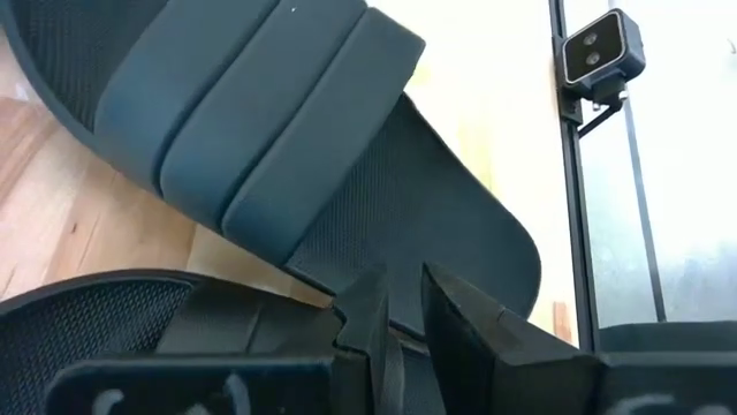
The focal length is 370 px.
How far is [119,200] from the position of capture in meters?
0.14

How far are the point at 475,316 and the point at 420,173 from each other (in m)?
0.09

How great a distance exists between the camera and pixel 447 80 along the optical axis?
0.24 meters

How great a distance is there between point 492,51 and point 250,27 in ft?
0.72

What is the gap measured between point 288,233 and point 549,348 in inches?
2.59

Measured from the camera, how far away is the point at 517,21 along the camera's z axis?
29.7 centimetres

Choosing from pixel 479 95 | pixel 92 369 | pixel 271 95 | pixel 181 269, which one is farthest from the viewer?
pixel 479 95

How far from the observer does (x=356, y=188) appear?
0.13 m

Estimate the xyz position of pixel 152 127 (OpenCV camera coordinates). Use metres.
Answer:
(-0.058, -0.022, 0.097)

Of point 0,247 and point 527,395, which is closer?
point 527,395

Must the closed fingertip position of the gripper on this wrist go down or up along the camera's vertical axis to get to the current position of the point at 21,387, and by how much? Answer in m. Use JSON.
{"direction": "down", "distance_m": 0.030}

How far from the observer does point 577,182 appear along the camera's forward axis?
0.28 meters

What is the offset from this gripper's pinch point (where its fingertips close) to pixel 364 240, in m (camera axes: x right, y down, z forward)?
(-0.013, -0.009, 0.023)

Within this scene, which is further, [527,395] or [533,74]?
[533,74]

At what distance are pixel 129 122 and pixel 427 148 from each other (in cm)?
10.1

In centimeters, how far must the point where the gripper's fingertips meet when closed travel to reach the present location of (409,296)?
3.4

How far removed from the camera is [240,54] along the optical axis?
0.334 ft

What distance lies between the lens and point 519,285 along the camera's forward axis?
168 mm

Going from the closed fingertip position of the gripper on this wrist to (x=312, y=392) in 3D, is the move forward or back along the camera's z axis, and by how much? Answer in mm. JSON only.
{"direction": "back", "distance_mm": 74}

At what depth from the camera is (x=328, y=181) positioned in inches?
3.98

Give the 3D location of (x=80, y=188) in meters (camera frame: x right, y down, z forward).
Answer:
(-0.109, -0.009, 0.138)

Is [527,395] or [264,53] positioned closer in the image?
[527,395]

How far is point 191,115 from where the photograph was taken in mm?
98

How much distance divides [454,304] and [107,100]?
102 mm

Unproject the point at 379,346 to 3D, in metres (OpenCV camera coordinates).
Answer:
(0.001, 0.025, 0.070)

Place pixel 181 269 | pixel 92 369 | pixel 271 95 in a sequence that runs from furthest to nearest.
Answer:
pixel 181 269
pixel 271 95
pixel 92 369

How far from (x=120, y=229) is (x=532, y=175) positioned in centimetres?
23.9
